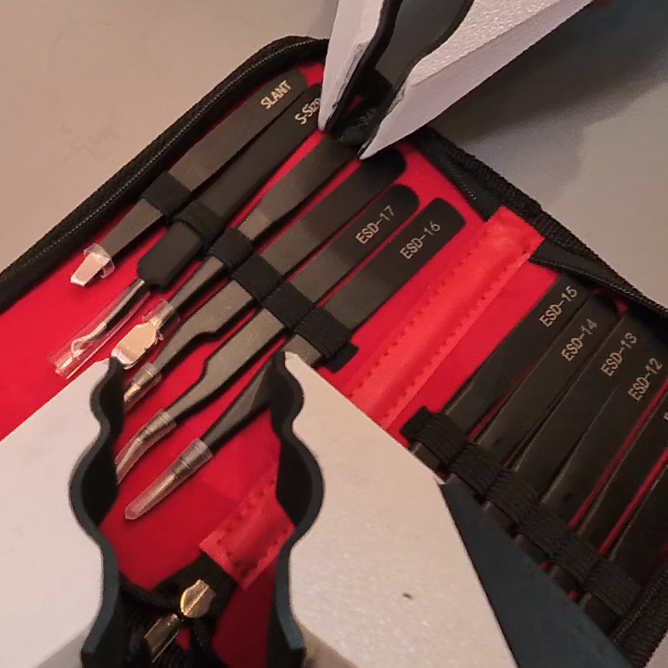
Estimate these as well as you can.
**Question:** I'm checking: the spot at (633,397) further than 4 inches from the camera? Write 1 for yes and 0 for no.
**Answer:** 1

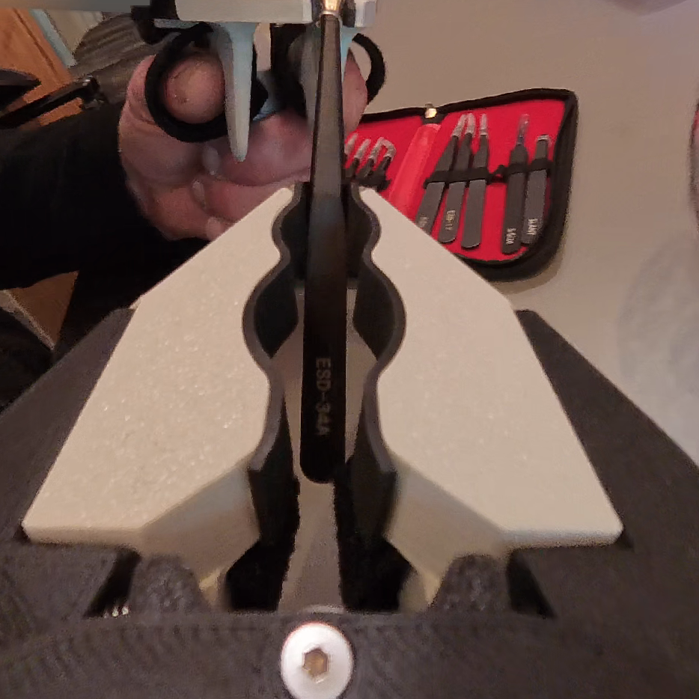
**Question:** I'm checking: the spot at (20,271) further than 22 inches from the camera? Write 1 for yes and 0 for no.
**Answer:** 0

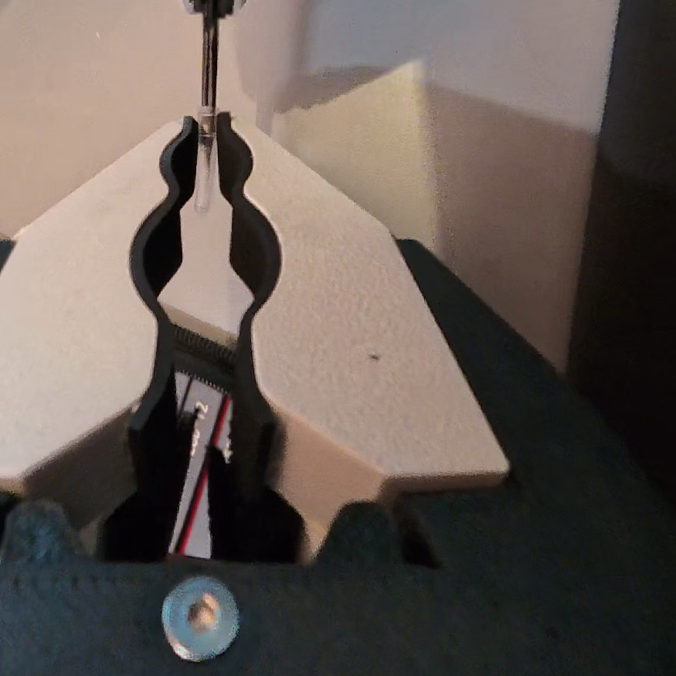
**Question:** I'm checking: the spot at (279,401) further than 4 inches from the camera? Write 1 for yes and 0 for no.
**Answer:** 0

